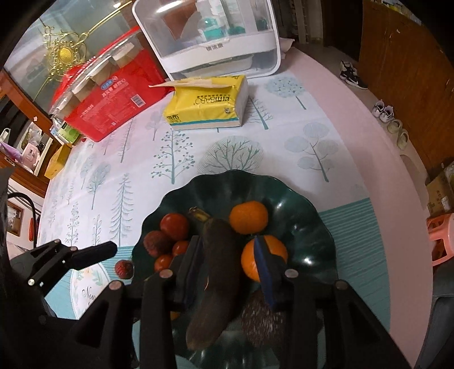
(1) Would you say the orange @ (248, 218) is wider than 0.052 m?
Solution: nope
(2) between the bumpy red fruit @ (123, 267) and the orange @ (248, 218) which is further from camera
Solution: the bumpy red fruit
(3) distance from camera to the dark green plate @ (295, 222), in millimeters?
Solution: 171 mm, roughly.
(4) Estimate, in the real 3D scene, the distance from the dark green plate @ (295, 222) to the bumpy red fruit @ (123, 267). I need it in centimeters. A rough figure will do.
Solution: About 23 cm apart.
